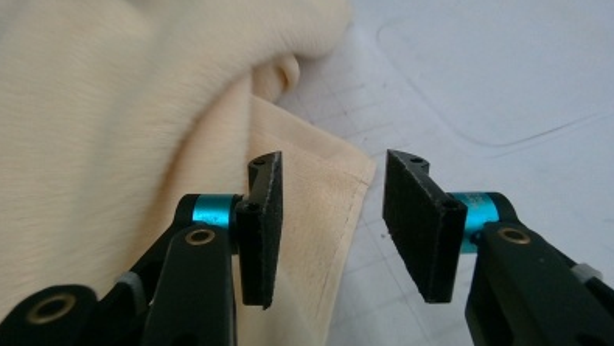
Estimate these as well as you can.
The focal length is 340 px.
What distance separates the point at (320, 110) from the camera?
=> approx. 0.208 meters
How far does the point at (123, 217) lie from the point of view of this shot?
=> approx. 0.139 meters
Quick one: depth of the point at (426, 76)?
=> approx. 0.222 meters
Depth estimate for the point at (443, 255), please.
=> approx. 0.076 meters
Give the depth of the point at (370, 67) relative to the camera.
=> approx. 0.229 meters
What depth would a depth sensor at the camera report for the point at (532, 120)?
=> approx. 0.201 meters
